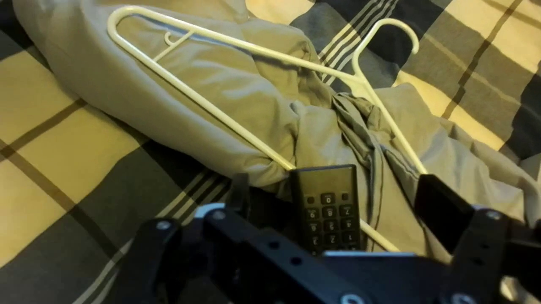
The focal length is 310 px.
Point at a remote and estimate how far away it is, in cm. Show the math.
Location: (323, 185)
Edge pixels: (297, 213), (358, 206)
Size in pixels = √((358 - 297)² + (213 - 206)²) = 61 px
Real size ≈ 4.7 cm
Depth = focal length · real size / size in pixels = 310 · 4.7 / 61 = 23.9 cm
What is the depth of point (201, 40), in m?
0.277
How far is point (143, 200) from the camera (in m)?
0.280
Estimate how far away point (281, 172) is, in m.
0.258
